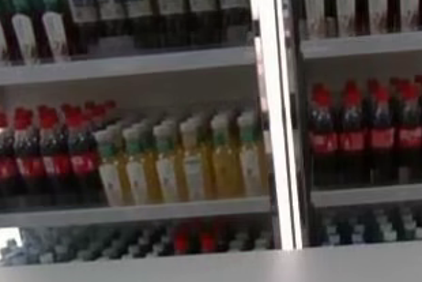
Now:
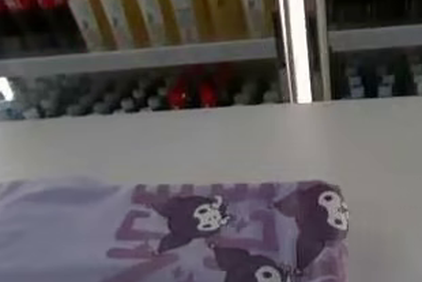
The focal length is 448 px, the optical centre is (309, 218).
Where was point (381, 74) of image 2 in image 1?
[353, 224]
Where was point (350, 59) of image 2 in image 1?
[326, 212]
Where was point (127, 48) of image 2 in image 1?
[141, 204]
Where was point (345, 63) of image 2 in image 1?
[321, 215]
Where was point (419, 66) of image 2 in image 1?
[384, 217]
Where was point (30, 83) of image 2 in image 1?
[43, 232]
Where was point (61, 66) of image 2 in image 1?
[84, 218]
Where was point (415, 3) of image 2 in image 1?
[378, 171]
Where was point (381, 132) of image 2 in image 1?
[365, 268]
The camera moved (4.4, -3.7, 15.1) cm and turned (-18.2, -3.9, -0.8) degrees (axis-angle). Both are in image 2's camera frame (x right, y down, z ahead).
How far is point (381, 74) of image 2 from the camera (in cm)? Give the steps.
Match in image 1: (353, 224)
Lens distortion: small
Without the rotation = (353, 224) rotated by (18.2, 3.9, 0.8) degrees = (388, 78)
Shift in x = 388 − 381 = 7 px, too small to triangulate
Estimated depth ≈ 111.0 cm
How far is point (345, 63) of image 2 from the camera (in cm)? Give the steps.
Match in image 1: (321, 215)
Lens distortion: small
Without the rotation = (321, 215) rotated by (18.2, 3.9, 0.8) degrees = (354, 67)
Shift in x = 354 − 345 = 9 px, too small to triangulate
Estimated depth ≈ 113.9 cm
